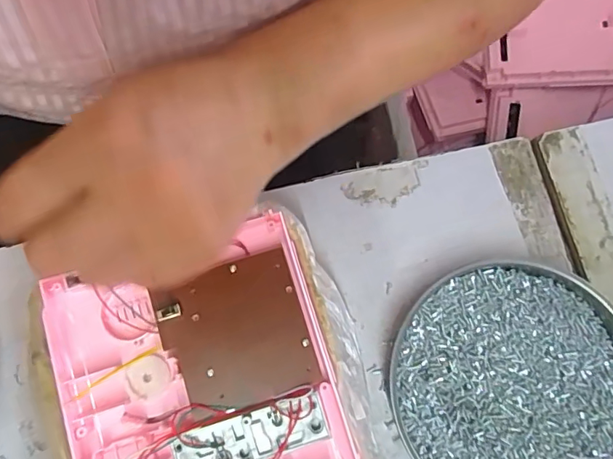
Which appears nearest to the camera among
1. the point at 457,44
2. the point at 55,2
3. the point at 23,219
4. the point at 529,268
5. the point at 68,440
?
the point at 23,219

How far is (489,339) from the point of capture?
28.3 centimetres

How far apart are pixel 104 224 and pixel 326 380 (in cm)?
14.0

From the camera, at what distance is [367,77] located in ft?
0.775

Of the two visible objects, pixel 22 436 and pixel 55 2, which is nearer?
pixel 55 2

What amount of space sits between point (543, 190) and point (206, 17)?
23.0 cm

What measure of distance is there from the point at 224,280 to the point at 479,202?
0.557 ft

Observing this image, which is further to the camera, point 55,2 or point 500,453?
point 500,453

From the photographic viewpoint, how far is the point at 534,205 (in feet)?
1.048

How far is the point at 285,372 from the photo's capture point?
249mm

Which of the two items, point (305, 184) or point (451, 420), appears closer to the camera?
point (451, 420)

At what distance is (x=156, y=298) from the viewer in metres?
0.249

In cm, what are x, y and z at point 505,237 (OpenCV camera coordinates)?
(12.2, 0.6, 31.3)

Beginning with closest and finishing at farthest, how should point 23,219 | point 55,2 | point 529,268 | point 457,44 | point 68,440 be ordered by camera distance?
point 23,219 → point 55,2 → point 68,440 → point 457,44 → point 529,268

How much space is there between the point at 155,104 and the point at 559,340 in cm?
24.6

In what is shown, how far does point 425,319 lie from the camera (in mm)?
284

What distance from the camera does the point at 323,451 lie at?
24.7 cm

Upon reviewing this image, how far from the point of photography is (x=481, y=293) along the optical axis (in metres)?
0.288

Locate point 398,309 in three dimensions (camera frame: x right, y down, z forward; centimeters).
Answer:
(5.4, 4.8, 29.8)

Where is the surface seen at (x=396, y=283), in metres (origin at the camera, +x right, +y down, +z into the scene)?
(0.054, 0.033, 0.302)

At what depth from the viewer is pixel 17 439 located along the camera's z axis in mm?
265

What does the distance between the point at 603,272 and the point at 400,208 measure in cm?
12.4

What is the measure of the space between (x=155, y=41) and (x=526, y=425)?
0.278 meters
